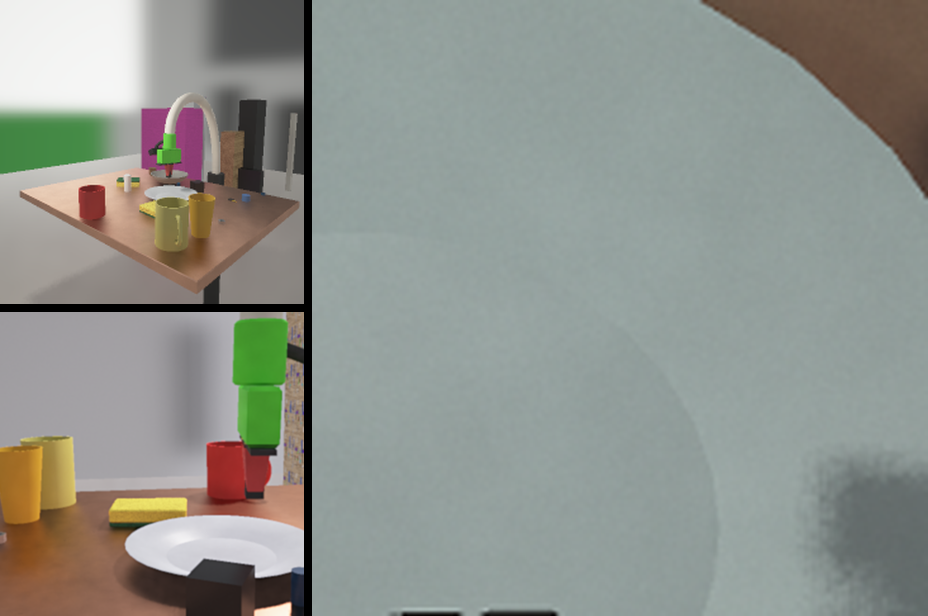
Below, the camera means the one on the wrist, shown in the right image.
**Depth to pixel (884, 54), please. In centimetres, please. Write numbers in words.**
sixteen centimetres

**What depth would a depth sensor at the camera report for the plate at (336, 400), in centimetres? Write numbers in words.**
seventeen centimetres

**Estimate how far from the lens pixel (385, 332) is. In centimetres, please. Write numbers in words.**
seventeen centimetres

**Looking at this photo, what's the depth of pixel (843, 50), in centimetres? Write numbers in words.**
sixteen centimetres

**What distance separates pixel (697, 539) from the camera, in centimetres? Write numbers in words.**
nineteen centimetres

